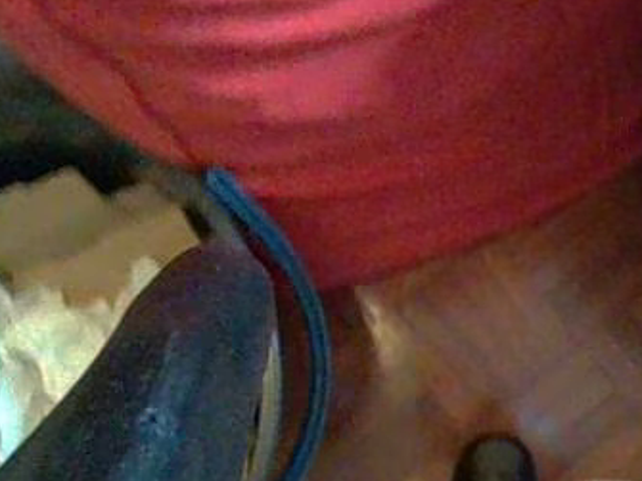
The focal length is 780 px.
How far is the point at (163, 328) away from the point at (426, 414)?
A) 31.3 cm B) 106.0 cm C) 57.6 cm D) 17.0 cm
C)
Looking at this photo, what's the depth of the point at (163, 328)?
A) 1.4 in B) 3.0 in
B)
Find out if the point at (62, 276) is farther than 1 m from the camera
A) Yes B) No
B)
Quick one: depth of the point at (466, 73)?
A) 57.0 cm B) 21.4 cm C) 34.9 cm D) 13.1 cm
C)
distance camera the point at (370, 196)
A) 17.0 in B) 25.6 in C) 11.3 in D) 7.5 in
A)
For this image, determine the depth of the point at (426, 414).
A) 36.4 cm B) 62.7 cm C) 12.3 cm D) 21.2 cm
B)
